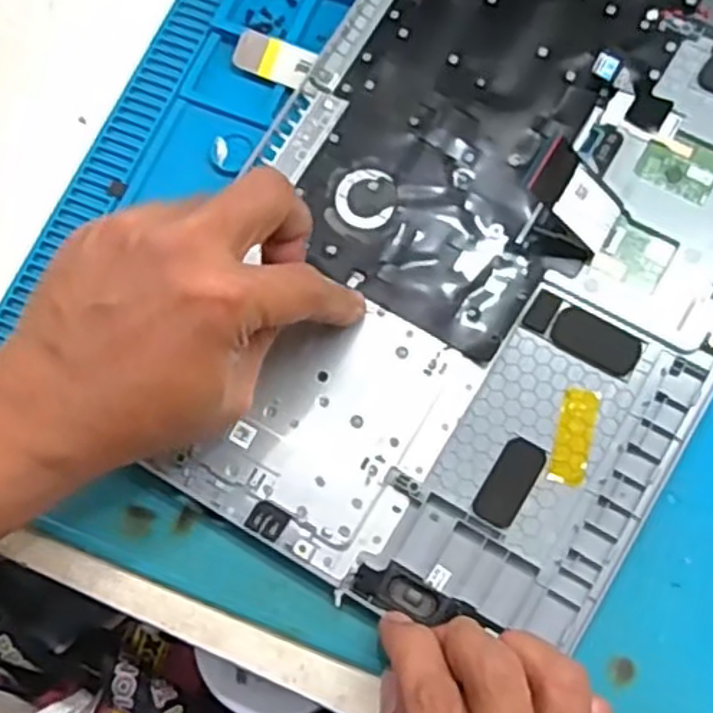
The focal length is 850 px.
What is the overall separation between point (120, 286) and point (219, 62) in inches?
7.92

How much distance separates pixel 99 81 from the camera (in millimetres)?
459

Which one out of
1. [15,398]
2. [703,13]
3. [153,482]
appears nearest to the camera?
[15,398]

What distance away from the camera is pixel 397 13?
1.436 feet

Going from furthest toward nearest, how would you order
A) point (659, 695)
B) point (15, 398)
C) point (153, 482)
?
point (153, 482), point (659, 695), point (15, 398)

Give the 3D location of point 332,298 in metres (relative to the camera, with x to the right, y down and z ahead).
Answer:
(-0.010, -0.023, 0.344)

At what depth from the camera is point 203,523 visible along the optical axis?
1.218 feet

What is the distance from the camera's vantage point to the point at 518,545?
0.359m

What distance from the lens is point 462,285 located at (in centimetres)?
39.5

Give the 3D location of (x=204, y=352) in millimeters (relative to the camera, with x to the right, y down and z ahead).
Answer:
(-56, -1, 310)

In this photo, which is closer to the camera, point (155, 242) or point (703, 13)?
point (155, 242)

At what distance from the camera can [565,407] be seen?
1.232 feet

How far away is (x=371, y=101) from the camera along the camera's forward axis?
1.396 feet

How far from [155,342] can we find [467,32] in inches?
9.43

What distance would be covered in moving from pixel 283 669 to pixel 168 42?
0.329m

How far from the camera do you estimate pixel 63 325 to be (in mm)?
309

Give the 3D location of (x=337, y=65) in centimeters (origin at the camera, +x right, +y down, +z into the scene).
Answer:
(-1.0, -14.4, 43.1)

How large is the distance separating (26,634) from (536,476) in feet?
0.880

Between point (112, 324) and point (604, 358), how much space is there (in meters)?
0.213

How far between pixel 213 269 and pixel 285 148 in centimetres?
13.5

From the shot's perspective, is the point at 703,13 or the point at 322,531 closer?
the point at 322,531

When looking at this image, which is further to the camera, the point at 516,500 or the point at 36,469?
the point at 516,500

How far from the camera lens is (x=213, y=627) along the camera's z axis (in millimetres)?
359
